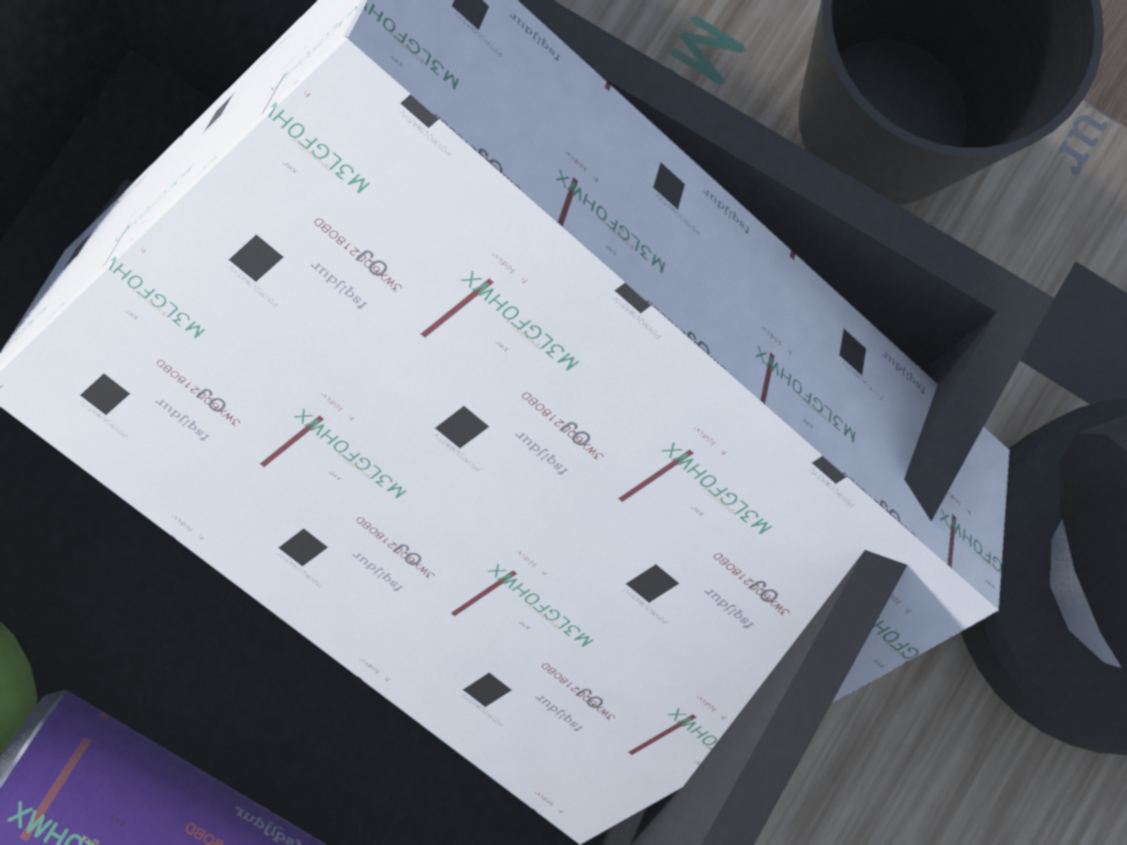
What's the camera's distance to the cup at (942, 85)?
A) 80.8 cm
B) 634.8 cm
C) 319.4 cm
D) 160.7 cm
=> A) 80.8 cm
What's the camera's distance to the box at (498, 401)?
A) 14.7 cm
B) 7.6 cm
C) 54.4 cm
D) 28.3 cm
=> C) 54.4 cm
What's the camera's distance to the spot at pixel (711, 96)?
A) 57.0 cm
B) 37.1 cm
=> A) 57.0 cm
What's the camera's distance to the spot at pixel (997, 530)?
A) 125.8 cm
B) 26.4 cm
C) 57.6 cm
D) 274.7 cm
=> C) 57.6 cm
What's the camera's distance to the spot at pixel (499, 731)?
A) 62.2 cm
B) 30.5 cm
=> A) 62.2 cm
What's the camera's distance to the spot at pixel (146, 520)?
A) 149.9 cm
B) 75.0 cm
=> B) 75.0 cm
